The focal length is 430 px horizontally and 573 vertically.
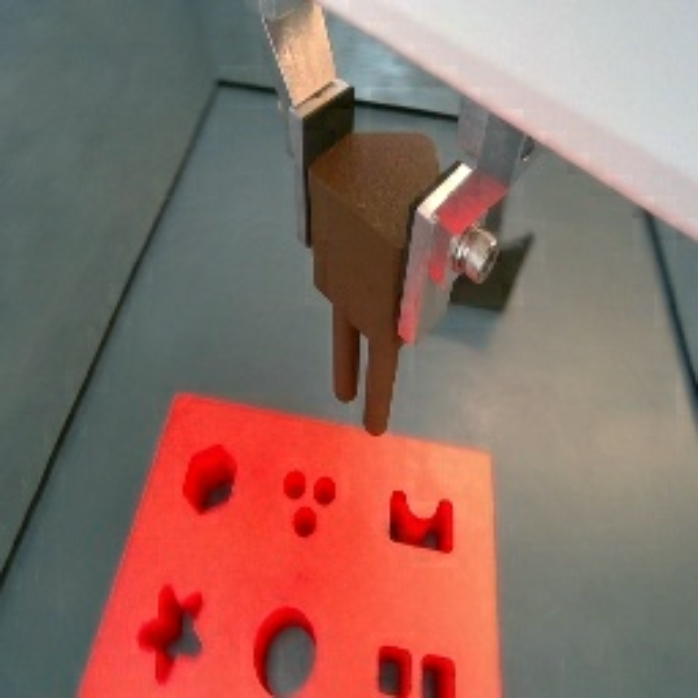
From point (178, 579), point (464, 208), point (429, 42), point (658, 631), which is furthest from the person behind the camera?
point (658, 631)

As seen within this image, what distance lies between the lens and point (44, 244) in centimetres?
35.7

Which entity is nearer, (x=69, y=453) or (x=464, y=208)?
(x=464, y=208)

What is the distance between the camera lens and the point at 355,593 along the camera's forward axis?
10.13 inches

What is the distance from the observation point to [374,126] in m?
0.541

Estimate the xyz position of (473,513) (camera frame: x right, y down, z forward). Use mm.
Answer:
(87, 80, 280)

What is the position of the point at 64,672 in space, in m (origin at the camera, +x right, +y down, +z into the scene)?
(-0.182, 0.158, 0.278)

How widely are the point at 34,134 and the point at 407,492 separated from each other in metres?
0.374

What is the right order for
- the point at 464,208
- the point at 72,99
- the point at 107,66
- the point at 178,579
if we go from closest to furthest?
the point at 464,208 → the point at 178,579 → the point at 72,99 → the point at 107,66

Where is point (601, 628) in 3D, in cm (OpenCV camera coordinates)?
(18.3, 14.6, 29.7)

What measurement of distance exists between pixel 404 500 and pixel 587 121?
0.247m

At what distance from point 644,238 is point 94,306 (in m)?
0.566

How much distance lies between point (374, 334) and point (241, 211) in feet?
1.207

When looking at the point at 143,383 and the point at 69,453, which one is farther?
the point at 143,383

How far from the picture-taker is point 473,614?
254 mm

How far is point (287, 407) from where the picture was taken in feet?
1.204

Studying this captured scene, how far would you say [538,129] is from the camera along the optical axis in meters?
0.068

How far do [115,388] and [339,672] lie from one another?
259 millimetres

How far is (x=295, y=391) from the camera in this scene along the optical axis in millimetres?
374

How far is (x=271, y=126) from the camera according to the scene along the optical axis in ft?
1.755

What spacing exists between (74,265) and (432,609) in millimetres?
358

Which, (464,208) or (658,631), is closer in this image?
(464,208)

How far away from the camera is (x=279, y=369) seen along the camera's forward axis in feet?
1.257
